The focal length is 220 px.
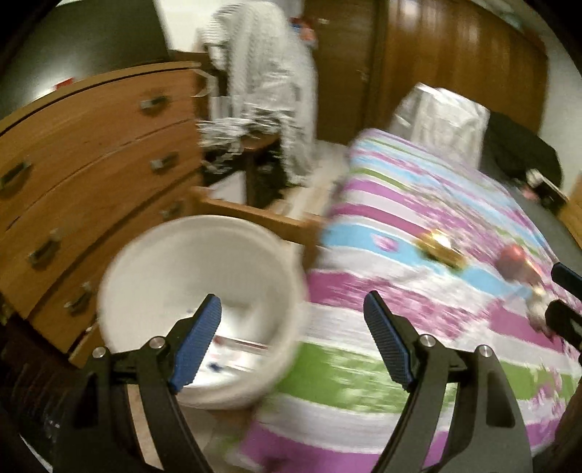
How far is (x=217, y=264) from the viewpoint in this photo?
0.348 meters

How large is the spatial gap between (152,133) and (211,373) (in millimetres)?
613

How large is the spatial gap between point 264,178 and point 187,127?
57.3 cm

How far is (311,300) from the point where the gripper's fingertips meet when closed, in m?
0.134

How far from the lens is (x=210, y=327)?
0.098 metres

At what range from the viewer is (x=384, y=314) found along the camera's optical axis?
92 millimetres

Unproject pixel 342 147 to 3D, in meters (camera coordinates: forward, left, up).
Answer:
(2.439, -0.574, 1.116)

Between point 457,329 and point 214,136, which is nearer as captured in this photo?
point 457,329

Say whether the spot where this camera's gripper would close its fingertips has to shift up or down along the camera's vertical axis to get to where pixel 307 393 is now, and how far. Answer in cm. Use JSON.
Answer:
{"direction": "down", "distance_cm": 10.2}

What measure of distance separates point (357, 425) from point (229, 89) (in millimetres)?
1438

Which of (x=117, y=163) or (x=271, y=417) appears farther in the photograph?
(x=117, y=163)

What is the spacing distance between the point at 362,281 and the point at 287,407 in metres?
0.175

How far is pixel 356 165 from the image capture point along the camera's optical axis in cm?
61.0

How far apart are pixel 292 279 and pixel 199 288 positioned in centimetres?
21.3

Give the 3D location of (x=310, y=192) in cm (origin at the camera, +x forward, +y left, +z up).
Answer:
(150.3, -11.6, 33.4)

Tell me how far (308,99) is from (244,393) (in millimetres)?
1882

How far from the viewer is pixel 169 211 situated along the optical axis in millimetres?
669

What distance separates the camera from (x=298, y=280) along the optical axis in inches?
9.52

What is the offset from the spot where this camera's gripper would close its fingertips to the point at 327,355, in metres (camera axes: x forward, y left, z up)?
(0.066, -0.034, -0.076)

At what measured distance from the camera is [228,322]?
0.375 m

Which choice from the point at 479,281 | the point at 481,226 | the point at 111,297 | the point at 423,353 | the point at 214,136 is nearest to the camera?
the point at 423,353

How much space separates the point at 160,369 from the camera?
2.27 inches

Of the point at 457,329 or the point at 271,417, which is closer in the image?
the point at 271,417

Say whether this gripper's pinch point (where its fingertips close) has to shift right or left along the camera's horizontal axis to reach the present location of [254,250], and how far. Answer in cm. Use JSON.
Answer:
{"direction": "left", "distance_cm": 5.3}

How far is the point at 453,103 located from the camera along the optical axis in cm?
108.9

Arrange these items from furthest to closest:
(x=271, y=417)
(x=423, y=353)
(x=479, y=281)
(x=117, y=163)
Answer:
(x=117, y=163) → (x=479, y=281) → (x=271, y=417) → (x=423, y=353)

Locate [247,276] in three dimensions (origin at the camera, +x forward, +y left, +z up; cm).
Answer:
(34.3, 7.3, -5.5)
